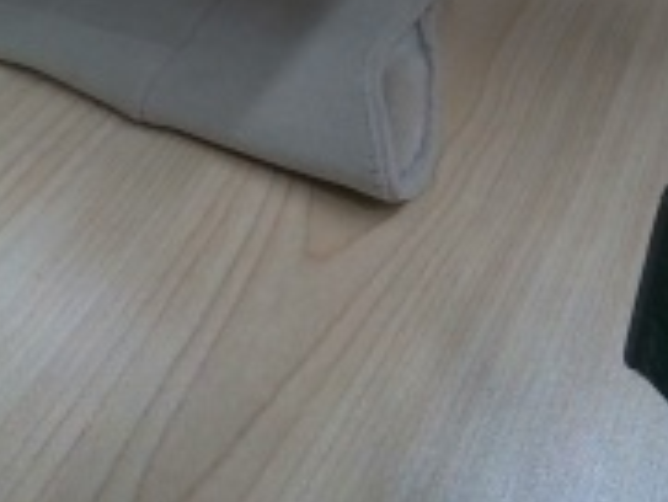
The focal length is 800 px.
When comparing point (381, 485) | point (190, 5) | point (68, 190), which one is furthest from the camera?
point (190, 5)

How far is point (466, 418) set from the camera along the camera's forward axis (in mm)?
143

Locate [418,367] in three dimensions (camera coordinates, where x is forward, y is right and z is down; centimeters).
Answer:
(14.7, 1.4, 2.0)

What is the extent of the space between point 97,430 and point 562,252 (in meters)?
0.10

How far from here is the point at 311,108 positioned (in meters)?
0.18

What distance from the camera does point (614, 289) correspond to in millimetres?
165

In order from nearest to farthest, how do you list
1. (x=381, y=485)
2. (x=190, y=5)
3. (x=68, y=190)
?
1. (x=381, y=485)
2. (x=68, y=190)
3. (x=190, y=5)

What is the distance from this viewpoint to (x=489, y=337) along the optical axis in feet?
0.50

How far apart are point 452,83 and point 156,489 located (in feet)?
0.38

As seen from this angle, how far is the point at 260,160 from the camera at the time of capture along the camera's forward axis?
0.555 feet

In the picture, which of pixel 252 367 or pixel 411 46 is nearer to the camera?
pixel 252 367

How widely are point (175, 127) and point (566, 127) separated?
8.8 cm

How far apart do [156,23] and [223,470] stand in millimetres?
109

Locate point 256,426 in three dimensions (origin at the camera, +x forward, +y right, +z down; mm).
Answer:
(134, -13, 29)

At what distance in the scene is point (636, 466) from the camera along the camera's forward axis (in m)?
0.14

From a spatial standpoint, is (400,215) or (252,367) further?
(400,215)

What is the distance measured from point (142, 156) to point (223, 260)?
31 millimetres

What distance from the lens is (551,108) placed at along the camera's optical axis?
7.63 inches

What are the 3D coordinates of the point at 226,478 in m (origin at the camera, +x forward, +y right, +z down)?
(0.128, -0.017, 0.036)

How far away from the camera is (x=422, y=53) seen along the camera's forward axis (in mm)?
198

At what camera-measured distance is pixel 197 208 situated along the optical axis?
0.520 feet

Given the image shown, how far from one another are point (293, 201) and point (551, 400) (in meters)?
0.06

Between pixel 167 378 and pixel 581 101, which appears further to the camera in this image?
pixel 581 101
